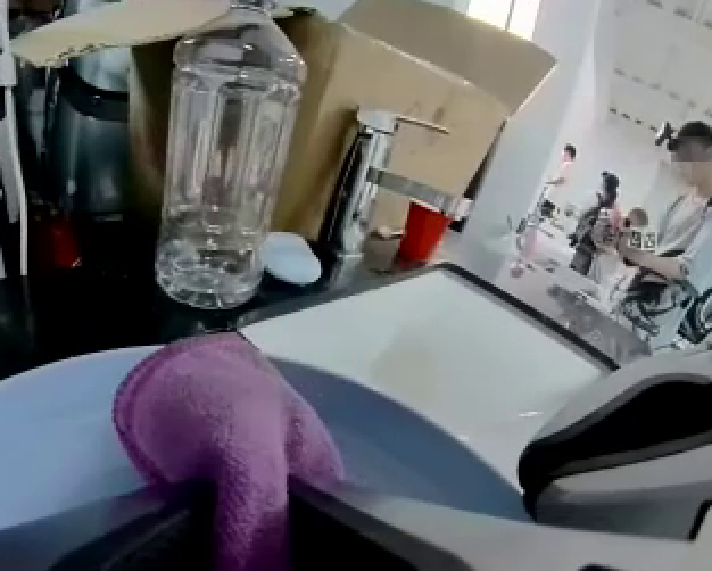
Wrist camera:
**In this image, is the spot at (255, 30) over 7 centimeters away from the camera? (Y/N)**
Y

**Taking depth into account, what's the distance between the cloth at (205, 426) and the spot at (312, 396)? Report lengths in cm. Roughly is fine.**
8 centimeters

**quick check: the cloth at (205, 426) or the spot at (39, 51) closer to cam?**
the cloth at (205, 426)

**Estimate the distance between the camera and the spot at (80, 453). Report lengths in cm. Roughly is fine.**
9 centimeters

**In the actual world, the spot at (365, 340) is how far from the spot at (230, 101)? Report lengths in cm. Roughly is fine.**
21 centimeters

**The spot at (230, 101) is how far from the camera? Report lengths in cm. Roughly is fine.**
17 centimeters

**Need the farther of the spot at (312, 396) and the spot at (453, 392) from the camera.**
the spot at (453, 392)

